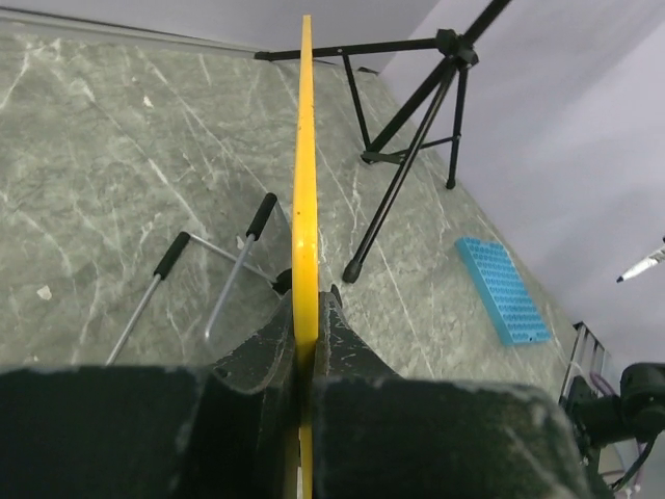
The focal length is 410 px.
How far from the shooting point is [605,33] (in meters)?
0.693

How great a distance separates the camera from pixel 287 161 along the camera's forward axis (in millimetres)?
541

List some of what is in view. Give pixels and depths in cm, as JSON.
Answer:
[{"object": "blue grid tray", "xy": [502, 289], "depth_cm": 66.8}]

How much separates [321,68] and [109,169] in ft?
1.685

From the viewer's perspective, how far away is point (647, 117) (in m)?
0.690

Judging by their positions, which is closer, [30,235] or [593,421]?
[30,235]

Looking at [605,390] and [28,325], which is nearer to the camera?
[28,325]

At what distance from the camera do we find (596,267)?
0.795m

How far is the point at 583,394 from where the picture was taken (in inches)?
25.86

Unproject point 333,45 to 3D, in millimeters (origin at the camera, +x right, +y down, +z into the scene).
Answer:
(4, -396, 775)

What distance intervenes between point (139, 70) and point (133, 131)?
105 millimetres

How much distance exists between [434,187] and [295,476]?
0.741m

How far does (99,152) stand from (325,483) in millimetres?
423

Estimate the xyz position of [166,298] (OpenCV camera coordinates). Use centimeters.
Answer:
(-13.8, 3.9, 34.0)

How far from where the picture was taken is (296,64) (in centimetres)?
70.9

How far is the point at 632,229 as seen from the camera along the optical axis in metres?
0.744

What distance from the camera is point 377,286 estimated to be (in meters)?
0.513

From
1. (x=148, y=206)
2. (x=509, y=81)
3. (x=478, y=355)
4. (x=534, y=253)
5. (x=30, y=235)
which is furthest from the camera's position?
(x=534, y=253)
